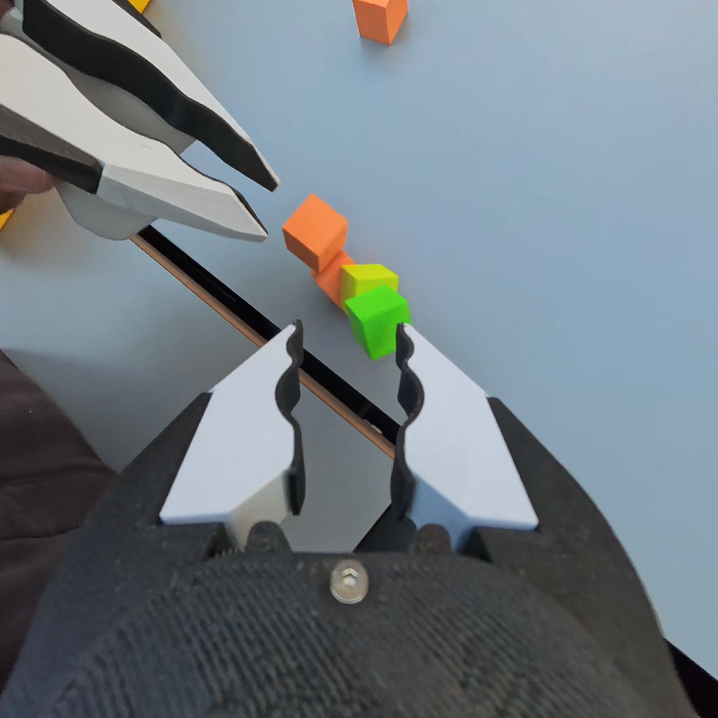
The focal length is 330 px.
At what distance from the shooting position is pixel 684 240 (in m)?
0.185

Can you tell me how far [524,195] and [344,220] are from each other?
0.117 meters

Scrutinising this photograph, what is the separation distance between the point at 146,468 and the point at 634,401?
0.231 m

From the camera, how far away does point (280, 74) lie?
0.800 feet

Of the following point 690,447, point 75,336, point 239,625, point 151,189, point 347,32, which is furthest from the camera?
point 75,336

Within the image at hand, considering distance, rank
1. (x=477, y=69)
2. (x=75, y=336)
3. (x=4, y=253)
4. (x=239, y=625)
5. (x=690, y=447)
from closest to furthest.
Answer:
(x=239, y=625) < (x=690, y=447) < (x=477, y=69) < (x=75, y=336) < (x=4, y=253)

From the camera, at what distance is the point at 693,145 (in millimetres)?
185

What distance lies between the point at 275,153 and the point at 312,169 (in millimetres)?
34

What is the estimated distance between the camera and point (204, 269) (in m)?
0.266

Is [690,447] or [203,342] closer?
[690,447]

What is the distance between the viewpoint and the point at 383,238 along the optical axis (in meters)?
0.222

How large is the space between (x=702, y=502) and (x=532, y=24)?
0.297 metres

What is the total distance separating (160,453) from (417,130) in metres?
0.244

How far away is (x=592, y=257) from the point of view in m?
0.194

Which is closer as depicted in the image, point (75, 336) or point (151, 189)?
point (151, 189)

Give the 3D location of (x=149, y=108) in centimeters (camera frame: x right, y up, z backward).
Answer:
(-9.0, 10.8, -13.7)

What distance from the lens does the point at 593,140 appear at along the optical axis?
0.645 feet

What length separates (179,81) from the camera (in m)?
0.131

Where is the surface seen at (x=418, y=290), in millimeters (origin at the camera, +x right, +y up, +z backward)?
(39, 45, -216)

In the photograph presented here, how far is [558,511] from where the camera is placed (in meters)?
0.065

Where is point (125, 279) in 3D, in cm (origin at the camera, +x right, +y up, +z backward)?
(-19.5, 6.7, -26.7)

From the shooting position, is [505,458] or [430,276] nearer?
[505,458]

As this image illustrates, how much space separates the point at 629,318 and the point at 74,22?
0.915 feet
